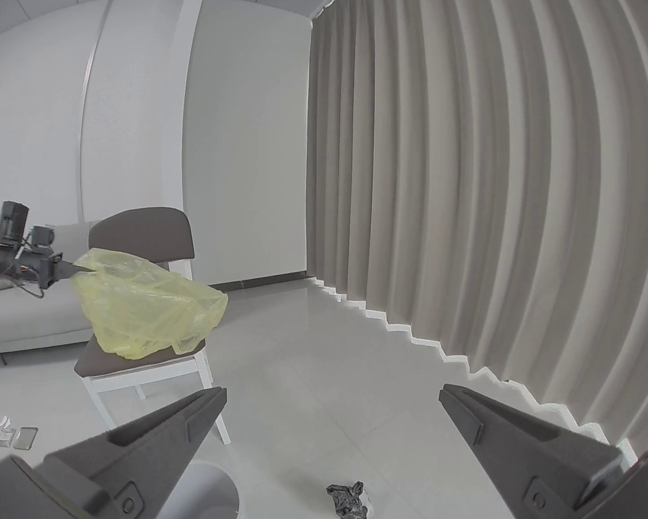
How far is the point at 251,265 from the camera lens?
2.198 m

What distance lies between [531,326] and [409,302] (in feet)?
2.377

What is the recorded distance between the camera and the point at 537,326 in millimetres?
751

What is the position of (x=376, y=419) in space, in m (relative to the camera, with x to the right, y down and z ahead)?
(0.206, 0.622, 0.781)

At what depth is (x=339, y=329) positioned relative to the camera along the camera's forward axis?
4.900 feet

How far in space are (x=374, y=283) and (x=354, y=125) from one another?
116.0 centimetres

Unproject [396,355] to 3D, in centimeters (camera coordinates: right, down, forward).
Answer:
(40.3, 52.7, 118.9)

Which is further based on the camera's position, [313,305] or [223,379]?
[313,305]

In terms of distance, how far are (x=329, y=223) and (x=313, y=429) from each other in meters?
1.598

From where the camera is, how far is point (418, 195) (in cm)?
125.4

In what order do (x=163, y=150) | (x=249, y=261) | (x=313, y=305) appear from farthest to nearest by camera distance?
(x=249, y=261), (x=313, y=305), (x=163, y=150)

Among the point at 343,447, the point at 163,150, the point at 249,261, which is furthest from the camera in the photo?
the point at 249,261

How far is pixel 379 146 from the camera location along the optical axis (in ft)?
4.682

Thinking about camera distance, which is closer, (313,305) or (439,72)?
(439,72)

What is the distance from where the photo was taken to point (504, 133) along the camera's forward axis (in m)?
0.744

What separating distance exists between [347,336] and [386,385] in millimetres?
470

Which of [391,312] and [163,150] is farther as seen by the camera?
[391,312]

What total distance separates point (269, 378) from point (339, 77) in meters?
2.234

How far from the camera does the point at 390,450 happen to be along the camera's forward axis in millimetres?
634

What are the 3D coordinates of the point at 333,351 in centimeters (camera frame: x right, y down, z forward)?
(5.3, 51.1, 124.5)

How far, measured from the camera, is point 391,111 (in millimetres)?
1338

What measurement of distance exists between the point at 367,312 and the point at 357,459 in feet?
3.794

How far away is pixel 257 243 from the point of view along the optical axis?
2.186 metres
